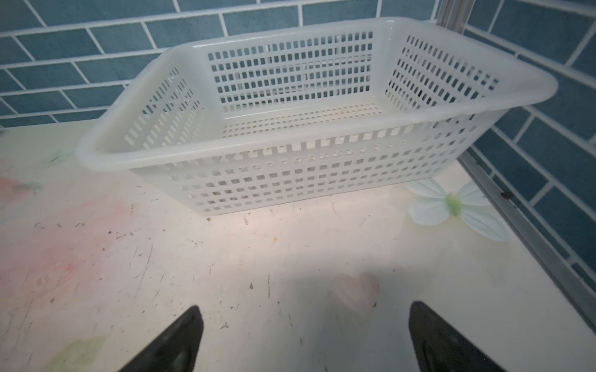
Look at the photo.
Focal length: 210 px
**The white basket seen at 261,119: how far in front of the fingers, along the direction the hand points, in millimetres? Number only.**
306

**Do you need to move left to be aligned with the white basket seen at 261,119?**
yes

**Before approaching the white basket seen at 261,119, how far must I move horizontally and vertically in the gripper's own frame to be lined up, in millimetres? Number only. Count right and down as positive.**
(-65, -34)

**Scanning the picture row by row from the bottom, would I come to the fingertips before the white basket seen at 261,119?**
yes

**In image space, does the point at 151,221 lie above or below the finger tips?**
above

